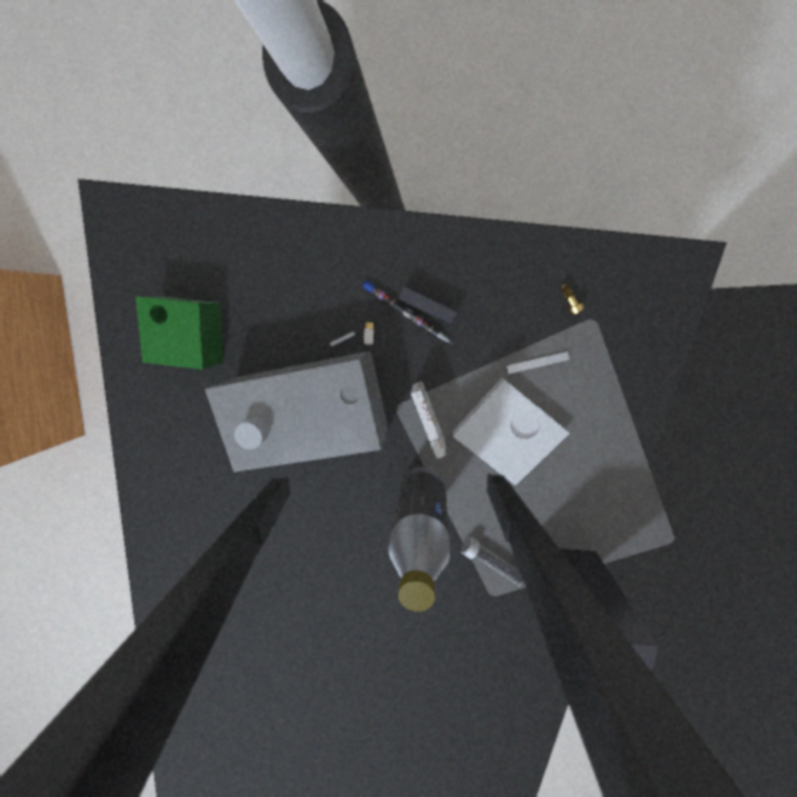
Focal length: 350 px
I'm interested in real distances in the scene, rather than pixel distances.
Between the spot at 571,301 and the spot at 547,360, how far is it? 3 inches
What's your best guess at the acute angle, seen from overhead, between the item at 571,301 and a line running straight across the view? 56 deg
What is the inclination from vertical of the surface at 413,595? 90 deg
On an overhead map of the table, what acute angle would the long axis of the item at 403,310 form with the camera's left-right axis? 33 deg
